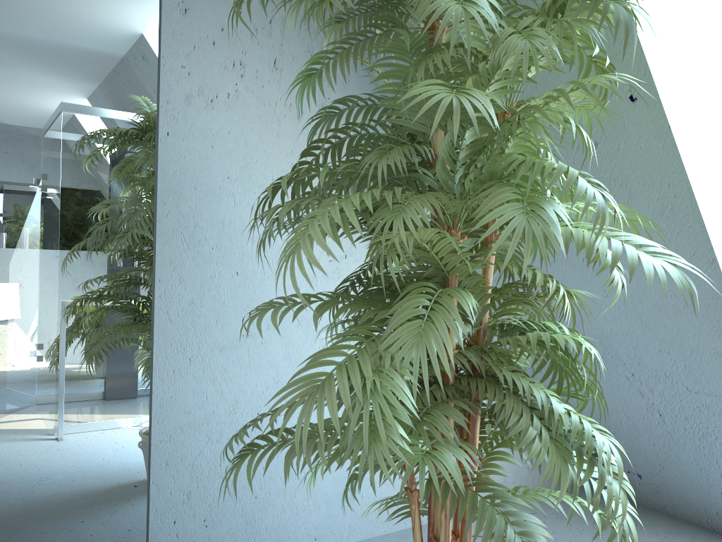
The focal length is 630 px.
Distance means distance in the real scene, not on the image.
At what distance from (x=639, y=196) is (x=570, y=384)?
74 centimetres

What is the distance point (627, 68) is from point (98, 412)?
6.22 feet

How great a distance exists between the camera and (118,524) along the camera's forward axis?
80.5 inches

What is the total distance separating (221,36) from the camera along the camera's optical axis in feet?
7.18

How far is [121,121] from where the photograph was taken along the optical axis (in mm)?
2028

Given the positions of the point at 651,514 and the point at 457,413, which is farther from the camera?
the point at 651,514

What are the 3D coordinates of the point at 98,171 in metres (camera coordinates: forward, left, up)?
(1.99, 0.84, 0.32)

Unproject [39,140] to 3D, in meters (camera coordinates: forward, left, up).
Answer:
(1.90, 0.98, 0.40)

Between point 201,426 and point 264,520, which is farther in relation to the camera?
point 264,520

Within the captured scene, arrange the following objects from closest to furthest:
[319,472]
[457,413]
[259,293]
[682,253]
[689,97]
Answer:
1. [457,413]
2. [689,97]
3. [682,253]
4. [259,293]
5. [319,472]

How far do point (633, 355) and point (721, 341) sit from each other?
0.38 meters

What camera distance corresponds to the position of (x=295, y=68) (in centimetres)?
235

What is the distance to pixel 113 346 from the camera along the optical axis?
2.02 meters

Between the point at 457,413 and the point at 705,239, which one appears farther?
the point at 705,239

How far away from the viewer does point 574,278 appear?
7.85ft

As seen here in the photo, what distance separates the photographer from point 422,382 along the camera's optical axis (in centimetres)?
148

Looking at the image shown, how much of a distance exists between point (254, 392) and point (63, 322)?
696 millimetres

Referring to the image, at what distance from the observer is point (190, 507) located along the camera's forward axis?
2.16 meters

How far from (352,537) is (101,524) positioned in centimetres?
99

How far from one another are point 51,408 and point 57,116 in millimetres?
897

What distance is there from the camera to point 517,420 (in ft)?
3.97

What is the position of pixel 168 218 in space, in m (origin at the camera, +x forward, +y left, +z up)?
(2.10, 0.65, 0.18)

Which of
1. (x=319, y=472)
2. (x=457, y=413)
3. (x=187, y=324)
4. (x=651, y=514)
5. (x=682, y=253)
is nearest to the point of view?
(x=457, y=413)
